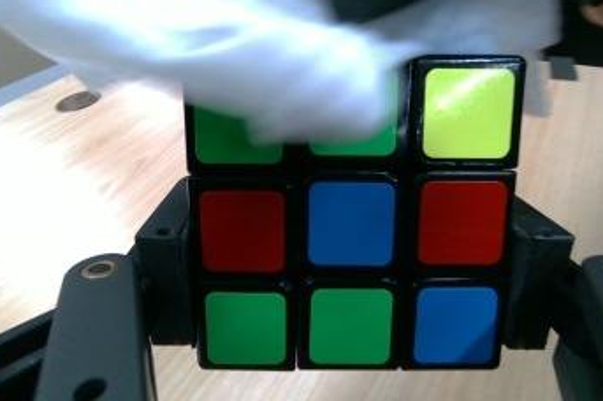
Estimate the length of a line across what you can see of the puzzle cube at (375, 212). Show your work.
True span ≈ 5.9 cm
Edges: (190, 212), (510, 212)
Span in pixels = 510 - 190 = 320 px
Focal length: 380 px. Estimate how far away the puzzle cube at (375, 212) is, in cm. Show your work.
Distance from the camera = focal length * true span / span in pixels = 380 * 5.9 / 320 = 7.0 cm
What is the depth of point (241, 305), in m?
0.074
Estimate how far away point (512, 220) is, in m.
0.069
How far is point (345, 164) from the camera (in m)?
0.070
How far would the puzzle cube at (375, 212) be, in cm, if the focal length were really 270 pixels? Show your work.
Distance from the camera = focal length * true span / span in pixels = 270 * 5.9 / 320 = 5.0 cm
